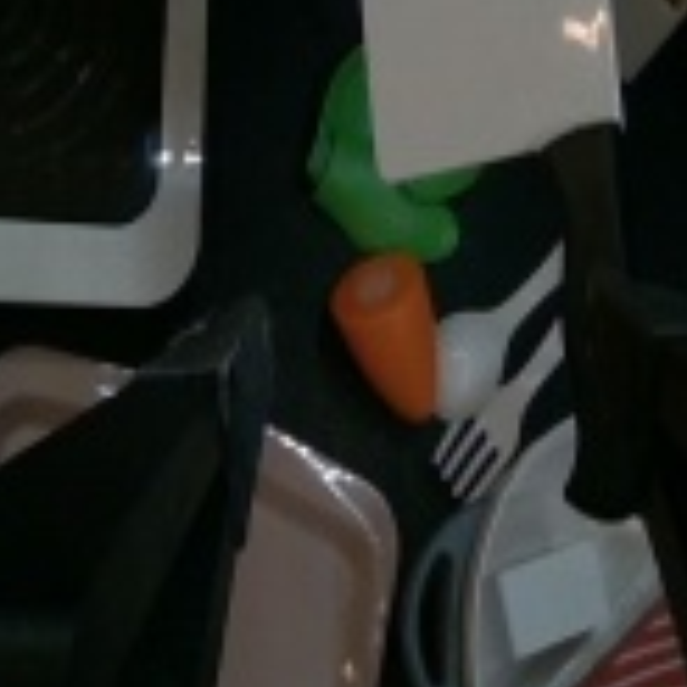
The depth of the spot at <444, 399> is 31.7 centimetres.
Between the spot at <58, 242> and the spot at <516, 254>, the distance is 16.8 centimetres.
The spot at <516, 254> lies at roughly 34.0 centimetres from the camera.
